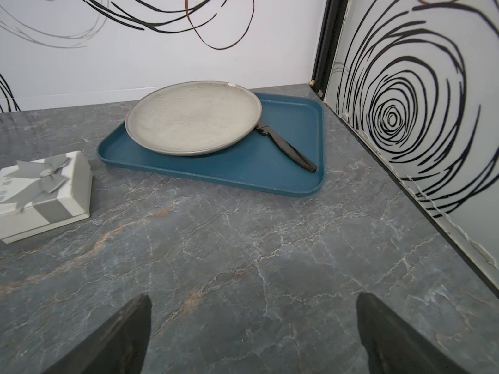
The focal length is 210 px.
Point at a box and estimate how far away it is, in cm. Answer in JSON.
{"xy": [13, 218], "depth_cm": 19.5}
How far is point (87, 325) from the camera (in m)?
0.166
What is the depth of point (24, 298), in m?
0.178
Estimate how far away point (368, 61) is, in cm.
36.5
